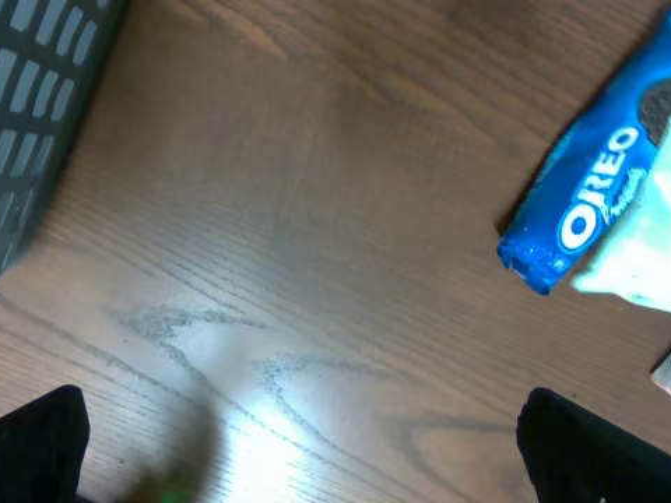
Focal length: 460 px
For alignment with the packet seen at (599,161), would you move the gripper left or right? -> right
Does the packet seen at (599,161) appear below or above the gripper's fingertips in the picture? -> above
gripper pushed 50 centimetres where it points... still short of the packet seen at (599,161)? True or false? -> false
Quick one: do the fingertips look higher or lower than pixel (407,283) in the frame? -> lower
